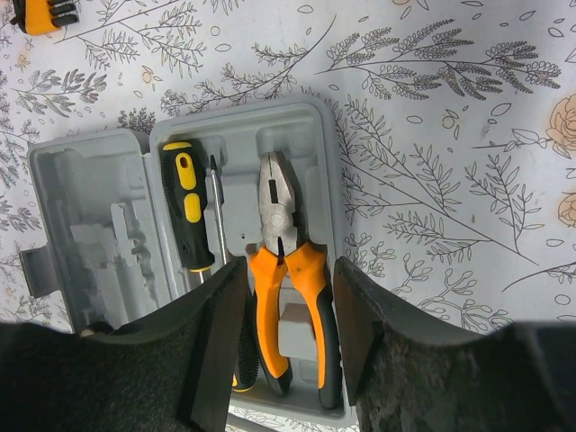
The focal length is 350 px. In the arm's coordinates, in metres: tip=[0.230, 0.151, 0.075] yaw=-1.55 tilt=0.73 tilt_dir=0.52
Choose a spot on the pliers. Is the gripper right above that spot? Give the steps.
Pliers: pixel (281, 256)
Where the gripper would land: (324, 235)
Offset right in the picture ≈ -0.027 m
Offset up in the picture ≈ -0.017 m
Picture right, in the arm's axes = (cos(yaw), sin(yaw)) = (cos(-1.55), sin(-1.55)) = (0.021, -1.000)
Picture up, in the arm's axes = (-sin(yaw), cos(yaw)) = (1.000, 0.021)
Move = offset right × picture right + offset up × picture up = -0.027 × (0.021, -1.000) + (-0.017) × (1.000, 0.021) = (-0.018, 0.027) m
Target = tip + move = (0.230, 0.151) + (-0.018, 0.027) = (0.212, 0.178) m
Distance to move = √((-0.018)² + 0.027²) = 0.032 m
Lined up (within 0.02 m)? 0.032 ≥ 0.02, so no
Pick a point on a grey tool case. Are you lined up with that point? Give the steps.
Grey tool case: pixel (111, 258)
Where the gripper would land: (324, 235)
Offset right in the picture ≈ -0.176 m
Offset up in the picture ≈ -0.041 m
Picture right, in the arm's axes = (cos(yaw), sin(yaw)) = (cos(-1.55), sin(-1.55)) = (0.021, -1.000)
Picture up, in the arm's axes = (-sin(yaw), cos(yaw)) = (1.000, 0.021)
Move = offset right × picture right + offset up × picture up = -0.176 × (0.021, -1.000) + (-0.041) × (1.000, 0.021) = (-0.045, 0.175) m
Target = tip + move = (0.230, 0.151) + (-0.045, 0.175) = (0.185, 0.326) m
Distance to move = √((-0.045)² + 0.175²) = 0.181 m
Lined up (within 0.02 m)? 0.181 ≥ 0.02, so no
